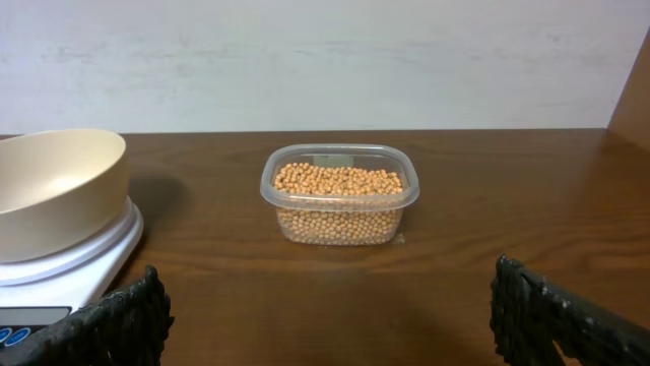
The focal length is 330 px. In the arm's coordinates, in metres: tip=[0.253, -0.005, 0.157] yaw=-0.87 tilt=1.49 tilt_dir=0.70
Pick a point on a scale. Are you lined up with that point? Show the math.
Scale: pixel (53, 284)
Spot straight below the gripper: below the picture
Gap right in the picture ≈ -0.233 m
Gap up in the picture ≈ 0.134 m
Picture right, in the arm's axes = (cos(yaw), sin(yaw)) = (cos(-0.87), sin(-0.87)) = (0.645, -0.764)
Picture up, in the arm's axes = (-sin(yaw), cos(yaw)) = (0.764, 0.645)
Move = gap right · picture right + gap up · picture up = -0.233 · (0.645, -0.764) + 0.134 · (0.764, 0.645) = (-0.048, 0.264) m
Goal = tip + move = (0.253, -0.005) + (-0.048, 0.264) = (0.205, 0.259) m
Distance to move = √((-0.048)² + 0.264²) = 0.268 m
Lined up (within 0.02 m)? 0.268 ≥ 0.02, so no
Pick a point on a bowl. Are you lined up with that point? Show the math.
Bowl: pixel (64, 169)
Spot straight below the gripper: below the picture
Gap right in the picture ≈ -0.292 m
Gap up in the picture ≈ 0.258 m
Picture right, in the arm's axes = (cos(yaw), sin(yaw)) = (cos(-0.87), sin(-0.87)) = (0.645, -0.764)
Picture up, in the arm's axes = (-sin(yaw), cos(yaw)) = (0.764, 0.645)
Move = gap right · picture right + gap up · picture up = -0.292 · (0.645, -0.764) + 0.258 · (0.764, 0.645) = (0.009, 0.389) m
Goal = tip + move = (0.253, -0.005) + (0.009, 0.389) = (0.262, 0.384) m
Distance to move = √(0.009² + 0.389²) = 0.389 m
Lined up (within 0.02 m)? 0.389 ≥ 0.02, so no
